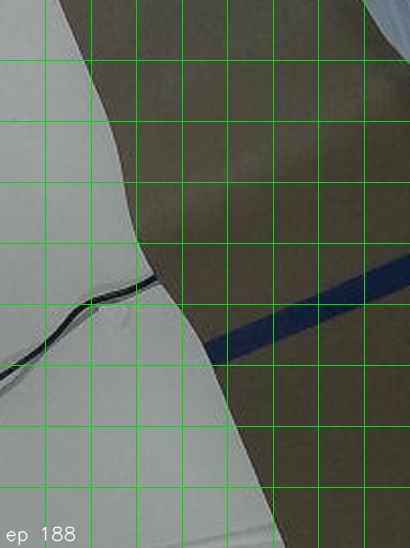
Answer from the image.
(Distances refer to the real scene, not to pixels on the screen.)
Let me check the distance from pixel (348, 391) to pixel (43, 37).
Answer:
~29.7 centimeters
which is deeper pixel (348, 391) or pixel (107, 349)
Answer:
pixel (107, 349)
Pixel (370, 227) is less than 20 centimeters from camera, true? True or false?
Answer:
false
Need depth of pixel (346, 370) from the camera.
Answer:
~32.6 centimeters
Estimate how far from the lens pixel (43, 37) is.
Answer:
~52.5 centimeters
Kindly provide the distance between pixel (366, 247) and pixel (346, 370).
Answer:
~4.5 centimeters
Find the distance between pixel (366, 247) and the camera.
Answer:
~31.3 centimeters
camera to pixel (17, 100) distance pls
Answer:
~54.6 centimeters
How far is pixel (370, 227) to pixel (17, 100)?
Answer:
~29.7 centimeters
